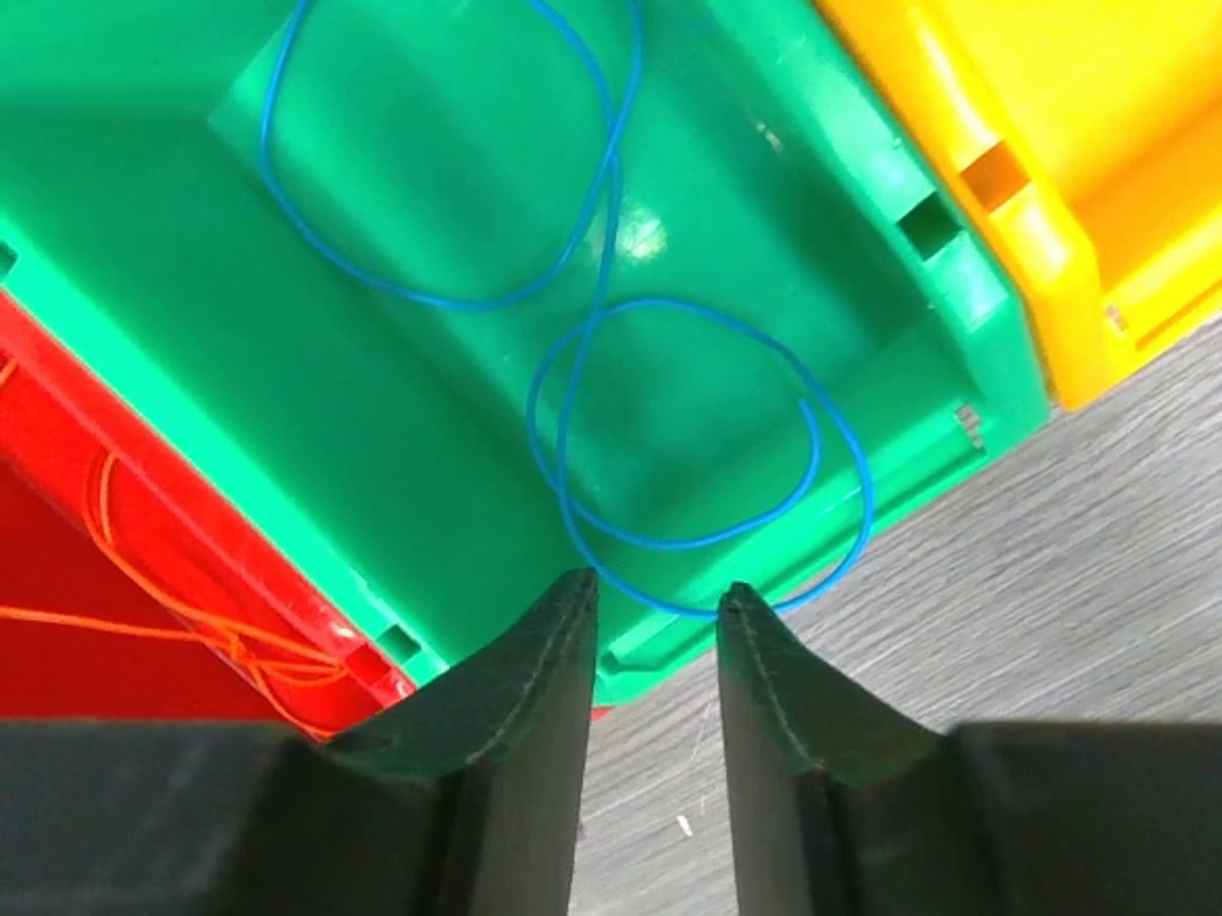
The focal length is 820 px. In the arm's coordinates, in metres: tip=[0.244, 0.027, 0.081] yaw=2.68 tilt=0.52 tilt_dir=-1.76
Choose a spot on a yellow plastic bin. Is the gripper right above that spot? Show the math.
Yellow plastic bin: at (1135, 146)
Where the gripper would land: (687, 505)
Gap right in the picture ≈ 0.091 m
Gap up in the picture ≈ 0.079 m
Picture right, in the arm's axes = (cos(yaw), sin(yaw)) = (cos(2.68), sin(2.68)) = (-0.895, 0.445)
Picture up, in the arm's axes = (-sin(yaw), cos(yaw)) = (-0.445, -0.895)
Move = gap right * picture right + gap up * picture up = 0.091 * (-0.895, 0.445) + 0.079 * (-0.445, -0.895) = (-0.117, -0.030) m
Target = tip + move = (0.244, 0.027) + (-0.117, -0.030) = (0.127, -0.003) m
Length of the move = sqrt((-0.117)^2 + (-0.030)^2) = 0.121 m
Lined up (within 0.02 m)? 0.121 >= 0.02, so no
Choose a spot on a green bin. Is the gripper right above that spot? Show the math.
Green bin: at (354, 415)
Where the gripper would land: (687, 505)
Gap right in the picture ≈ -0.066 m
Gap up in the picture ≈ 0.025 m
Picture right, in the arm's axes = (cos(yaw), sin(yaw)) = (cos(2.68), sin(2.68)) = (-0.895, 0.445)
Picture up, in the arm's axes = (-sin(yaw), cos(yaw)) = (-0.445, -0.895)
Move = gap right * picture right + gap up * picture up = -0.066 * (-0.895, 0.445) + 0.025 * (-0.445, -0.895) = (0.048, -0.052) m
Target = tip + move = (0.244, 0.027) + (0.048, -0.052) = (0.292, -0.025) m
Length of the move = sqrt(0.048^2 + (-0.052)^2) = 0.071 m
Lined up (within 0.02 m)? 0.071 >= 0.02, so no
